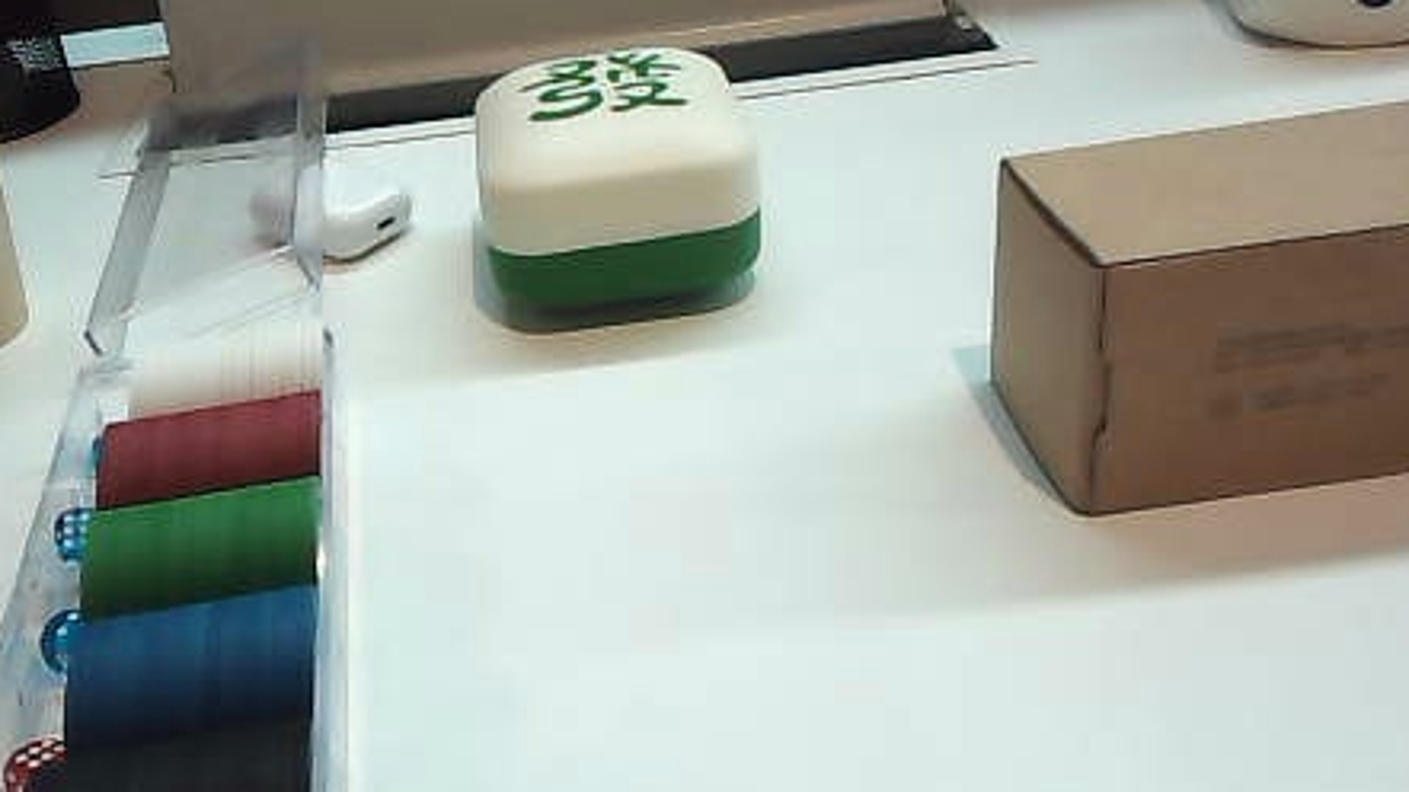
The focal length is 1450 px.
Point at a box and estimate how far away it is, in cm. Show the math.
Location: (1254, 308)
Opposite edges: (1228, 130), (1276, 487)
Span in pixels = √((1276 - 1228)² + (487 - 130)²) = 360 px
Real span ≈ 8.8 cm
Depth = focal length × real span / span in pixels = 1450 × 8.8 / 360 = 35.4 cm
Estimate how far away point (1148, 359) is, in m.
0.328
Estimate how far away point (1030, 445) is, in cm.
37.4
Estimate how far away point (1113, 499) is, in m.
0.346
